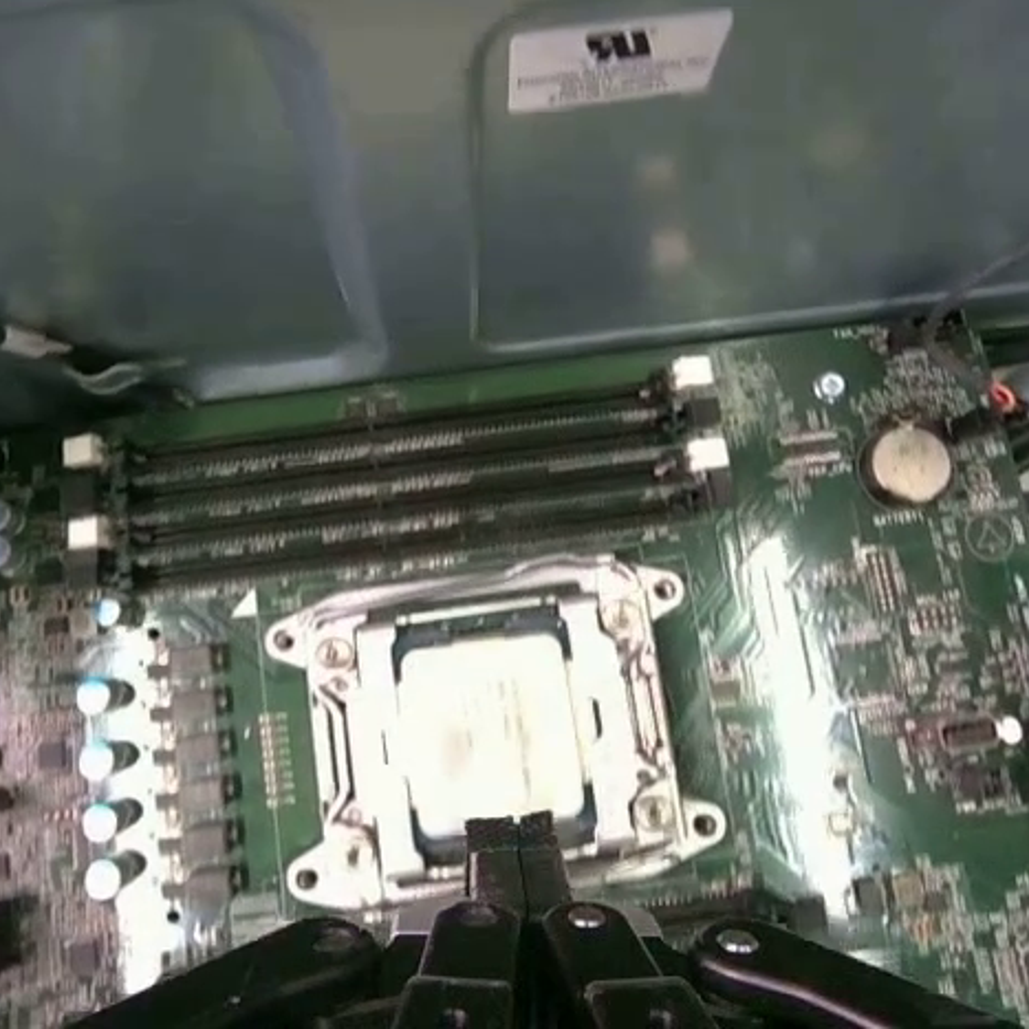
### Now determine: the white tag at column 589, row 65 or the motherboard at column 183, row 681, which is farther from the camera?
The motherboard is the more distant one.

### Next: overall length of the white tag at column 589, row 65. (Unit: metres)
Around 0.030 metres, longest side.

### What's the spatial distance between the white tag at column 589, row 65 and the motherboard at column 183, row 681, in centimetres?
About 16.1 centimetres, straight-line.

